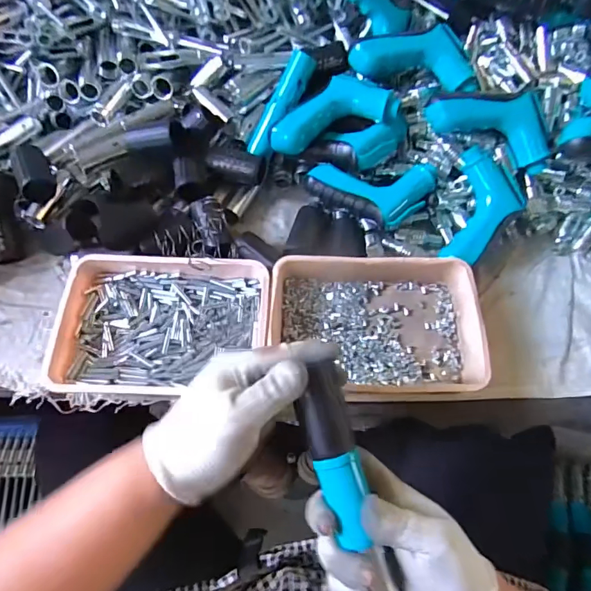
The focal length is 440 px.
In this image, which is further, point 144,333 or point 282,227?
point 282,227

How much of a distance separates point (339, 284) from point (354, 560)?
267mm

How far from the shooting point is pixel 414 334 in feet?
1.465

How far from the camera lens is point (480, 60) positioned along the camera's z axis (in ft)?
1.693

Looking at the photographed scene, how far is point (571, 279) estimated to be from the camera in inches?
19.10

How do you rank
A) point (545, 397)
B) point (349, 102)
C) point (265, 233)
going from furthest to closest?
1. point (265, 233)
2. point (349, 102)
3. point (545, 397)

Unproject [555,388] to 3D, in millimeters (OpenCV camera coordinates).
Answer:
(256, 92, 428)

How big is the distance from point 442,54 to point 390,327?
305 mm

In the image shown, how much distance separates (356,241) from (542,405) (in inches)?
9.79

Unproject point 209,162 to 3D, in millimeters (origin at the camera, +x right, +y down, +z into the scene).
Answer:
(-96, -149, 488)

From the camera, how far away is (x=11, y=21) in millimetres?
478

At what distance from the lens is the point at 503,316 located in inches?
18.17

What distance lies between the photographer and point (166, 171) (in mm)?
510

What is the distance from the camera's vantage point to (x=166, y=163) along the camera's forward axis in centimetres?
50.6

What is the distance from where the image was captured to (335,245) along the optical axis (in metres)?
0.471

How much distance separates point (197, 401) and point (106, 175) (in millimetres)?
321

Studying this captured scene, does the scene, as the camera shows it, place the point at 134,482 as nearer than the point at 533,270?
Yes

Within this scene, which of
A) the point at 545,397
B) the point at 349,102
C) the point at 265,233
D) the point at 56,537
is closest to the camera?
the point at 56,537

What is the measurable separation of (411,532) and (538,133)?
41.9 cm

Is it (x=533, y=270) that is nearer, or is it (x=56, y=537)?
(x=56, y=537)

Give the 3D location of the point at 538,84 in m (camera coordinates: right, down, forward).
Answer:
(0.273, -0.238, 0.491)

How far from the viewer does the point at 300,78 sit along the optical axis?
1.585 feet

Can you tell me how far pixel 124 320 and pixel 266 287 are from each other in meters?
0.147
